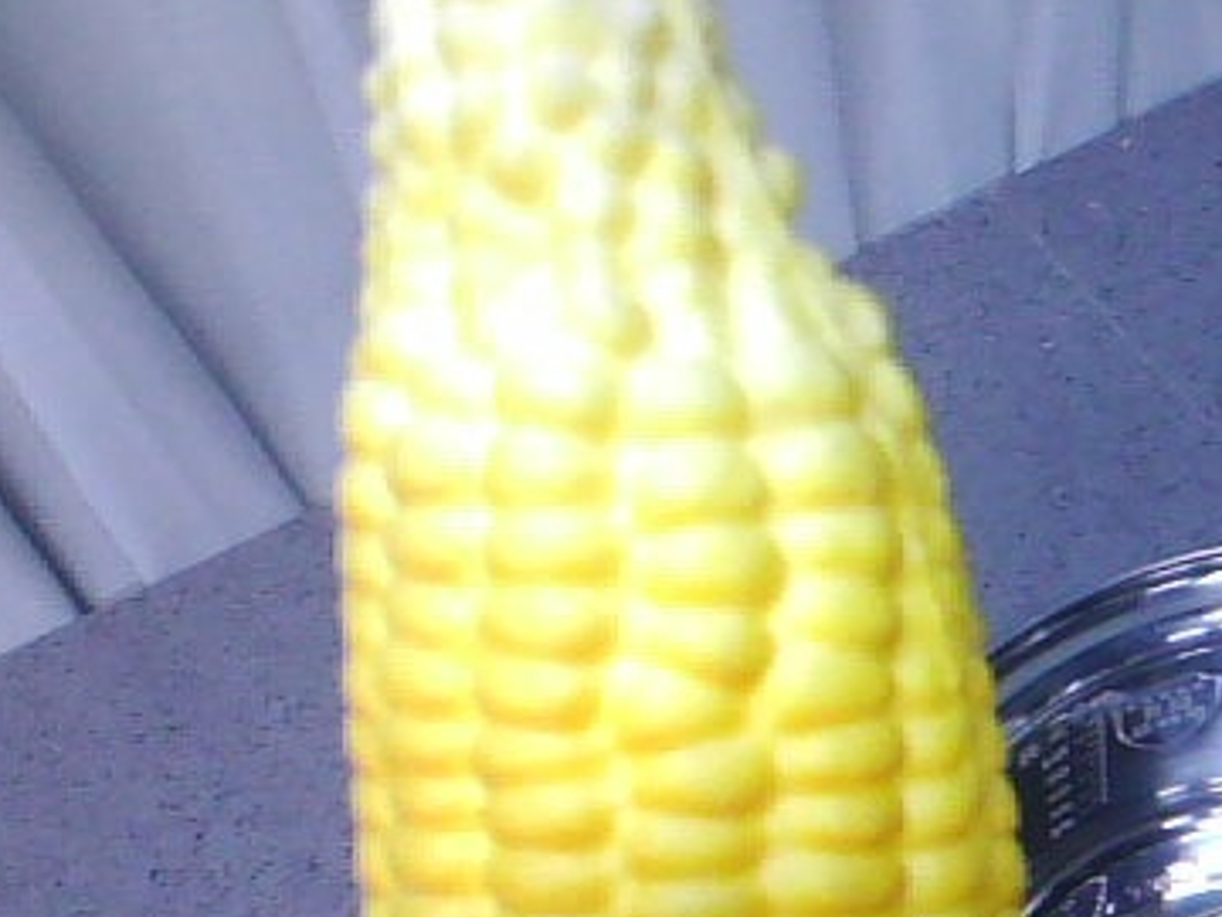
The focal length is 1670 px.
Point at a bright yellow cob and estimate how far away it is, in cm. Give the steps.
Pixel: (694, 871)
Opposite edges: (359, 794), (993, 717)
Apparent size = √((993 − 359)² + (794 − 717)²) = 639 px
True size ≈ 3.7 cm
Depth = focal length × true size / apparent size = 1670 × 3.7 / 639 = 9.7 cm
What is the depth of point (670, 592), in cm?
8.6
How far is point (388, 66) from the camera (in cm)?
9.0
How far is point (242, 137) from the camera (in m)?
0.564
